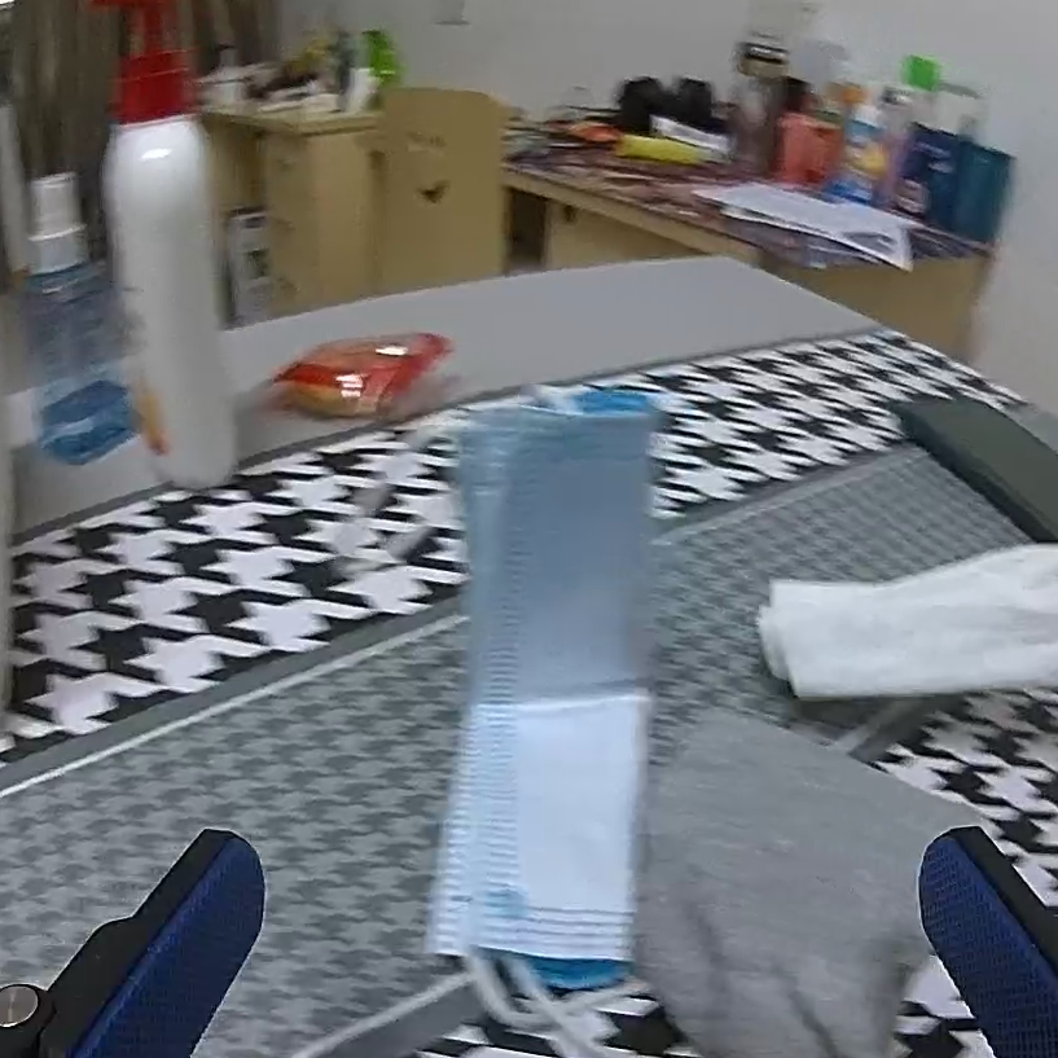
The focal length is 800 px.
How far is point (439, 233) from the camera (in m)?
1.093
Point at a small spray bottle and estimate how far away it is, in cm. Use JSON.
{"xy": [73, 348], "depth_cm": 27.8}
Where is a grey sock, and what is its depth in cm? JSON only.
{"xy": [778, 933], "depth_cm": 13.8}
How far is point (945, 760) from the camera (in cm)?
22.0
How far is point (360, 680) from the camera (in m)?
0.224
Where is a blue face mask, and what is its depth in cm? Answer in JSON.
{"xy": [552, 672], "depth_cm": 20.5}
